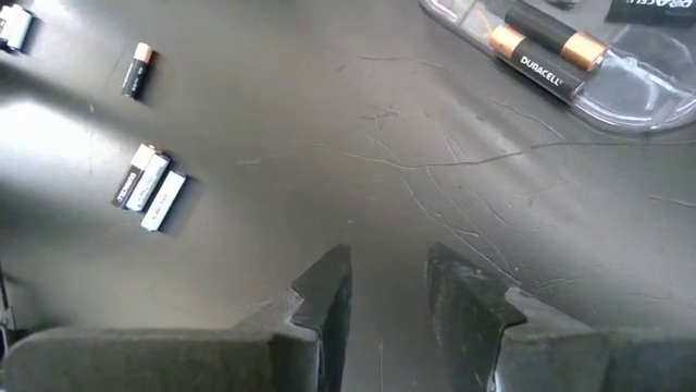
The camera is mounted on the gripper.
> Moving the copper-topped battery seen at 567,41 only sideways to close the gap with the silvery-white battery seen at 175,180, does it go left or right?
Left.
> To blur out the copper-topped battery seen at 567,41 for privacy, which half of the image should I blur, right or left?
Right.
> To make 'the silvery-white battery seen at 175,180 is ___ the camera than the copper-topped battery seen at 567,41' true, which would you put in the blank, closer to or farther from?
Farther from.
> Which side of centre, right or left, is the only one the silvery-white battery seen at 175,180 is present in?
Left.
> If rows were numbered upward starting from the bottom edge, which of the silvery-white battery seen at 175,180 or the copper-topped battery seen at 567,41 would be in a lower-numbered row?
The silvery-white battery.
